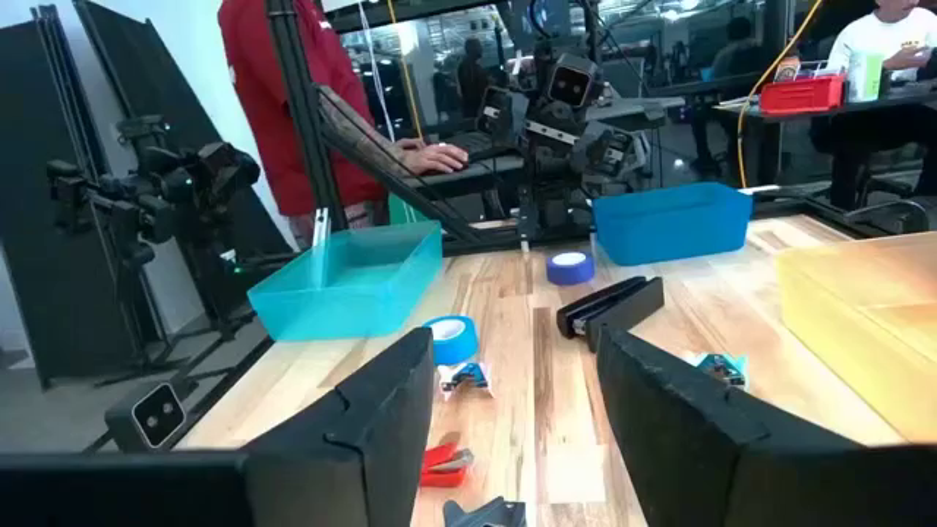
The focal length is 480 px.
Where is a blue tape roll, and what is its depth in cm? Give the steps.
Pixel: (571, 265)
Edges: (546, 268), (595, 268)
Span in the image = 595 - 546 = 49 px
Physical span: about 6.2 cm
Distance from the camera = focal length * physical span / span in the image = 480 * 6.2 / 49 = 60.7 cm
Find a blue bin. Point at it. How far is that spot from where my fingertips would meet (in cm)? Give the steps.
Where the fingertips would meet: pixel (523, 345), depth: about 10.9 cm
Blue bin: pixel (681, 221), depth: about 59.7 cm
Forward = object depth - fingertip depth = 59.7 - 10.9 = 48.8 cm
Right of the fingertips: about 24.7 cm
Down from the fingertips: about -7.2 cm
Total distance = sqrt(forward^2 + right^2 + down^2) = sqrt(48.8^2 + 24.7^2 + (-7.2)^2) = 55.2 cm
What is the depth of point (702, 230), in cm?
60.1
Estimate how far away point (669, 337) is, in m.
0.453
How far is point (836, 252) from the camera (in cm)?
42.6
